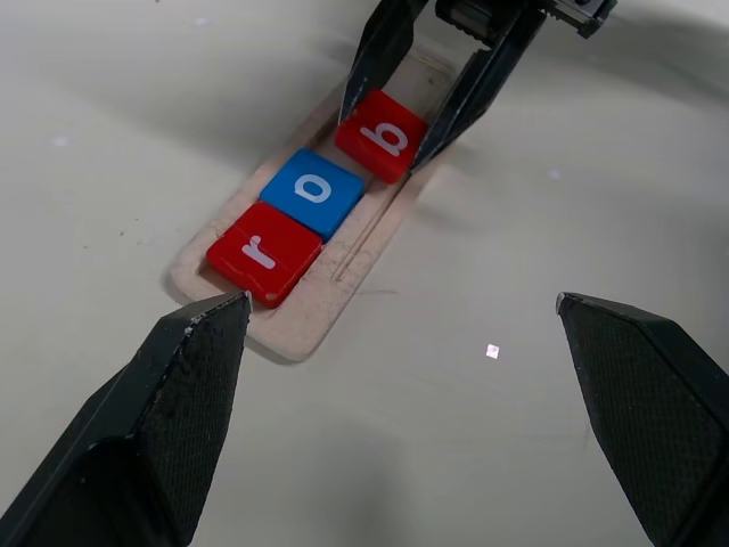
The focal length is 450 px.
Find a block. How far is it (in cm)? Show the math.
Position in the image: (264, 253)
Edges: (231, 226), (299, 277)
Size in the image = √((299 − 231)² + (277 − 226)²) = 85 px
True size ≈ 3.1 cm
Distance = focal length × true size / size in the image = 450 × 3.1 / 85 = 16.4 cm
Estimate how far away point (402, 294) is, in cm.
16.6
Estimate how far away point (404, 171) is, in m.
0.182
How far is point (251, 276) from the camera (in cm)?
15.5
